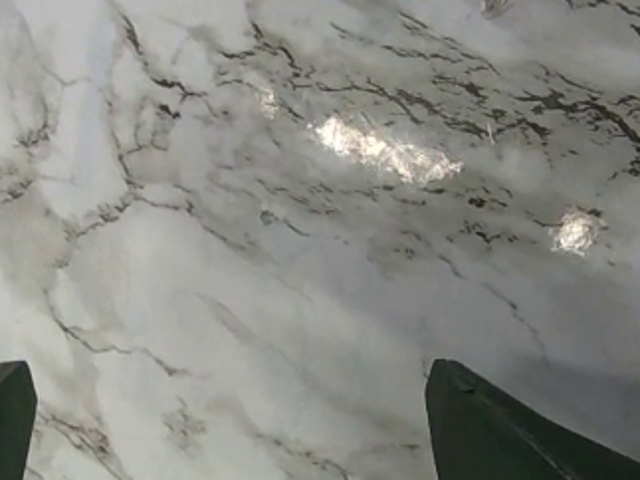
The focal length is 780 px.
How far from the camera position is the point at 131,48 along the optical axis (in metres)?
0.194

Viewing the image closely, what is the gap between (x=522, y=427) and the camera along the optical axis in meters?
0.108

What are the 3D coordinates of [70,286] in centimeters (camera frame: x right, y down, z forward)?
(-7.6, 1.4, 23.0)

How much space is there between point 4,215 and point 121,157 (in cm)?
6.0

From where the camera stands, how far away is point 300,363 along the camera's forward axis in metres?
0.190

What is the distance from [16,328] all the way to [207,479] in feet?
0.280

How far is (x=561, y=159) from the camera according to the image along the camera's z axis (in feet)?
0.476

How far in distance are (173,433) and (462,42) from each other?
13.7 cm

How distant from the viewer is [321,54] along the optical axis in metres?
0.166

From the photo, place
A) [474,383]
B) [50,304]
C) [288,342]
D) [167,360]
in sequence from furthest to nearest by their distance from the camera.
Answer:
[50,304] > [167,360] > [288,342] > [474,383]

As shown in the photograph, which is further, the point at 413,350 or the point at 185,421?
the point at 185,421

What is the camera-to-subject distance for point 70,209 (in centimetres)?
22.1

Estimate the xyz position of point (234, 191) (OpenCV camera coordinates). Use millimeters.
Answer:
(-21, -12, 187)

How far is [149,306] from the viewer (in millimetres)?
214

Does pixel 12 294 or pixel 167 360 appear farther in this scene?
pixel 12 294

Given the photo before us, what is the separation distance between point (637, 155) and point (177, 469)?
0.153 m

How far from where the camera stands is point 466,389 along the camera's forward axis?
126mm

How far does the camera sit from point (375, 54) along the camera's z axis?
15.9 cm

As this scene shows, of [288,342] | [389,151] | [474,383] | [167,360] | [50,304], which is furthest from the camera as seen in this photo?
[50,304]

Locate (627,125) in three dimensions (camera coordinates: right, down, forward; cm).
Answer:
(5.2, -1.9, 13.8)

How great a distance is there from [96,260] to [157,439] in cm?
5.6

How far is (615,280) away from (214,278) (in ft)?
0.316

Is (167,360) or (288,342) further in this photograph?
(167,360)
